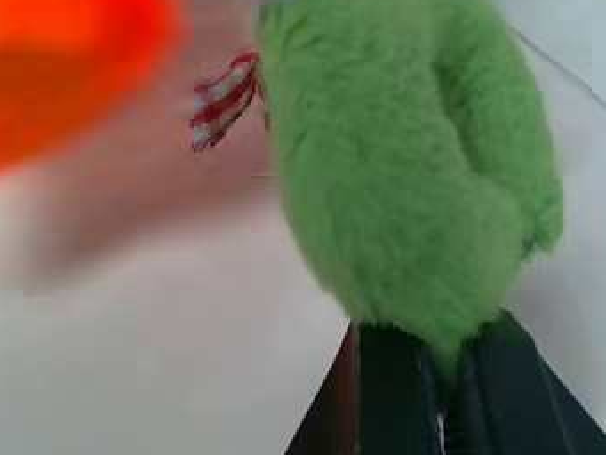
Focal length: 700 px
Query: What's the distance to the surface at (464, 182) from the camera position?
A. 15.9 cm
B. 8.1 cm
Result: B
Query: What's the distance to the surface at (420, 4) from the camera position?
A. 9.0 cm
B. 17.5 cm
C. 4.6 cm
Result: A
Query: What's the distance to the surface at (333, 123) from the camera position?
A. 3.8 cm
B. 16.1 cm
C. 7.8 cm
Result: C
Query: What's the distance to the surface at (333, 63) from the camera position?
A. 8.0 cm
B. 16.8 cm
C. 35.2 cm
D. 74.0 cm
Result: A
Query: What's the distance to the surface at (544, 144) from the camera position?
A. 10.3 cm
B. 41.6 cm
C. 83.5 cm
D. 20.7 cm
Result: A
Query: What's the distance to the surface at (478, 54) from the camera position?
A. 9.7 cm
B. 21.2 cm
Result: A
